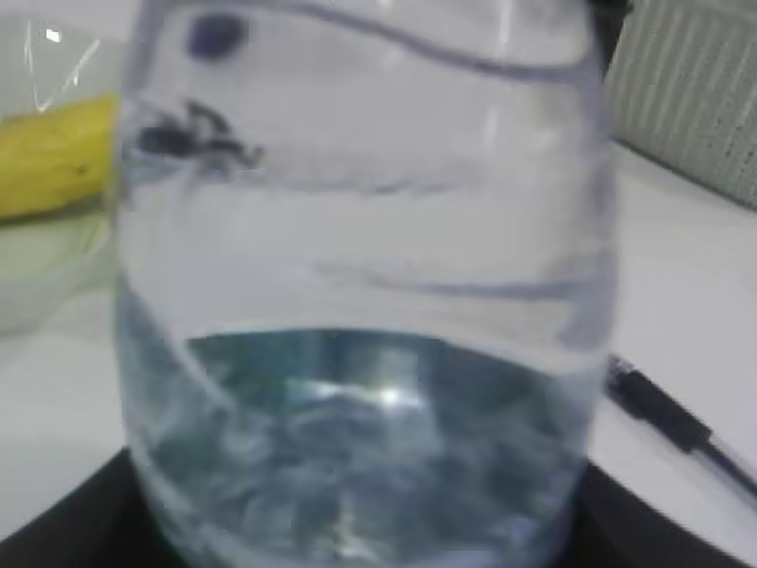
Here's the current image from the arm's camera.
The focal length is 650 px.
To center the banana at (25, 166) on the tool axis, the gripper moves 12.5 cm left and 2.8 cm up.
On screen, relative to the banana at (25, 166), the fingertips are lower.
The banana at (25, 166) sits 20.5 cm from the gripper's fingertips.
